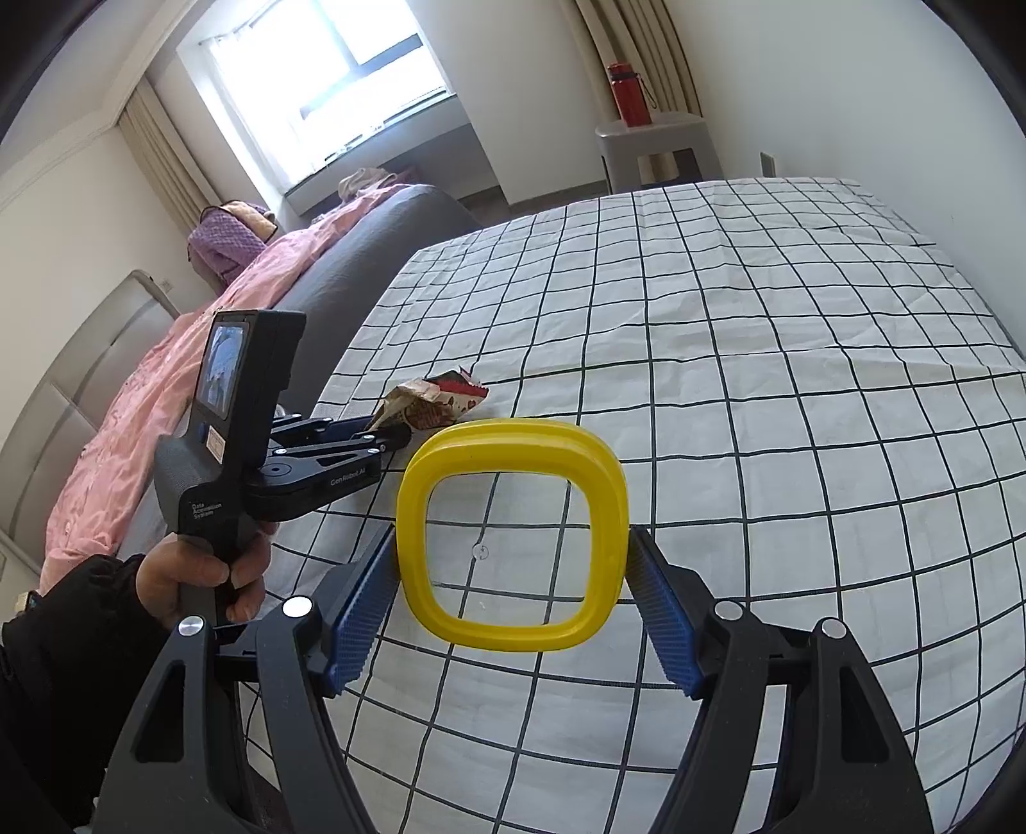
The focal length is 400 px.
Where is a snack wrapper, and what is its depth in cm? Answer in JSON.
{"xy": [436, 401], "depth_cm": 26.5}
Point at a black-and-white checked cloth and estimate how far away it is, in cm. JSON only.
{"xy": [807, 398], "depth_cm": 18.6}
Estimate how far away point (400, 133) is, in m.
1.71
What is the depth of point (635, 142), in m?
0.72
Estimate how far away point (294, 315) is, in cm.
16.3
